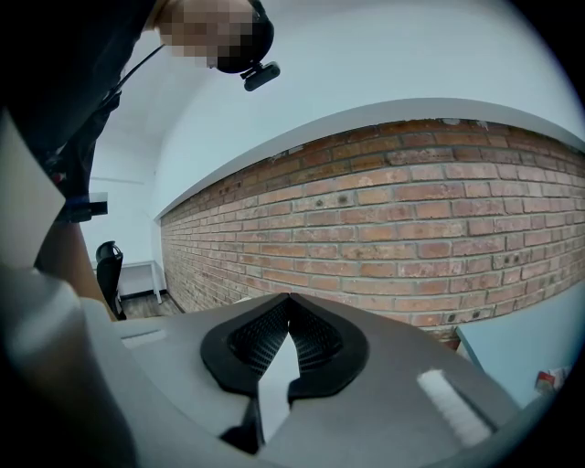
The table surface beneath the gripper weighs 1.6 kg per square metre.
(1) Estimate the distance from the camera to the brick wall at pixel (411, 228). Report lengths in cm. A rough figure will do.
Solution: 33 cm
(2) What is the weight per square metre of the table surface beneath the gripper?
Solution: 1.6 kg per square metre.
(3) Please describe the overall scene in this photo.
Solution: The photo is a wide-angle view of an indoor room, with a dark ribbed gripper in the foreground above a pale surface. A long stretch of exposed masonry runs across the background beneath a plain white area. A person with a blurred face leans in from the upper left, and some furniture stands further back.
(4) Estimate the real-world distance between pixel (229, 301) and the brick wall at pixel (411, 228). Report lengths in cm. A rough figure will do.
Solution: 99 cm
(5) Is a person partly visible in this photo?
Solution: Yes, a person is partly visible at the upper left.
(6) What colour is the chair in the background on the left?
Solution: Black.
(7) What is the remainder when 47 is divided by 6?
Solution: The remainder is 5.
